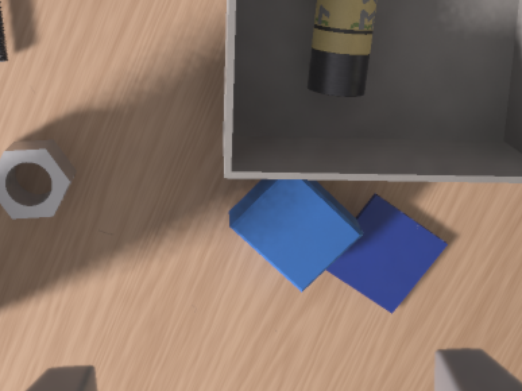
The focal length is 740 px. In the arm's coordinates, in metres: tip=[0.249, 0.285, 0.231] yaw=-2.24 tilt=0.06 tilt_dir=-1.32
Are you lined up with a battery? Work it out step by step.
Battery: pixel (341, 37)
Where the gripper would land: (231, 71)
Gap right in the picture ≈ 0.048 m
Gap up in the picture ≈ 0.007 m
Picture right, in the arm's axes = (cos(yaw), sin(yaw)) = (cos(-2.24), sin(-2.24)) = (-0.620, -0.784)
Picture up, in the arm's axes = (-sin(yaw), cos(yaw)) = (0.784, -0.620)
Move = gap right × picture right + gap up × picture up = 0.048 × (-0.620, -0.784) + 0.007 × (0.784, -0.620) = (-0.024, -0.042) m
New position = tip + move = (0.249, 0.285) + (-0.024, -0.042) = (0.225, 0.243) m
Distance to move = √((-0.024)² + (-0.042)²) = 0.048 m
Lined up (within 0.02 m)? 0.048 ≥ 0.02, so no
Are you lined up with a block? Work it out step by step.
Block: pixel (294, 227)
Where the gripper would land: (231, 71)
Gap right in the picture ≈ 0.025 m
Gap up in the picture ≈ -0.081 m
Picture right, in the arm's axes = (cos(yaw), sin(yaw)) = (cos(-2.24), sin(-2.24)) = (-0.620, -0.784)
Picture up, in the arm's axes = (-sin(yaw), cos(yaw)) = (0.784, -0.620)
Move = gap right × picture right + gap up × picture up = 0.025 × (-0.620, -0.784) + (-0.081) × (0.784, -0.620) = (-0.079, 0.031) m
New position = tip + move = (0.249, 0.285) + (-0.079, 0.031) = (0.170, 0.316) m
Distance to move = √((-0.079)² + 0.031²) = 0.085 m
Lined up (within 0.02 m)? 0.085 ≥ 0.02, so no
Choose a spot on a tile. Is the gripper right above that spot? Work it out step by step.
Tile: pixel (387, 254)
Where the gripper would land: (231, 71)
Gap right in the picture ≈ 0.073 m
Gap up in the picture ≈ -0.105 m
Picture right, in the arm's axes = (cos(yaw), sin(yaw)) = (cos(-2.24), sin(-2.24)) = (-0.620, -0.784)
Picture up, in the arm's axes = (-sin(yaw), cos(yaw)) = (0.784, -0.620)
Move = gap right × picture right + gap up × picture up = 0.073 × (-0.620, -0.784) + (-0.105) × (0.784, -0.620) = (-0.128, 0.008) m
New position = tip + move = (0.249, 0.285) + (-0.128, 0.008) = (0.121, 0.293) m
Distance to move = √((-0.128)² + 0.008²) = 0.128 m
Lined up (within 0.02 m)? 0.128 ≥ 0.02, so no
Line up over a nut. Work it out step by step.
Nut: pixel (22, 197)
Where the gripper would land: (231, 71)
Gap right in the picture ≈ -0.099 m
Gap up in the picture ≈ -0.063 m
Picture right, in the arm's axes = (cos(yaw), sin(yaw)) = (cos(-2.24), sin(-2.24)) = (-0.620, -0.784)
Picture up, in the arm's axes = (-sin(yaw), cos(yaw)) = (0.784, -0.620)
Move = gap right × picture right + gap up × picture up = -0.099 × (-0.620, -0.784) + (-0.063) × (0.784, -0.620) = (0.012, 0.117) m
New position = tip + move = (0.249, 0.285) + (0.012, 0.117) = (0.261, 0.402) m
Distance to move = √(0.012² + 0.117²) = 0.118 m
Lined up already (within 0.02 m)? 0.118 ≥ 0.02, so no
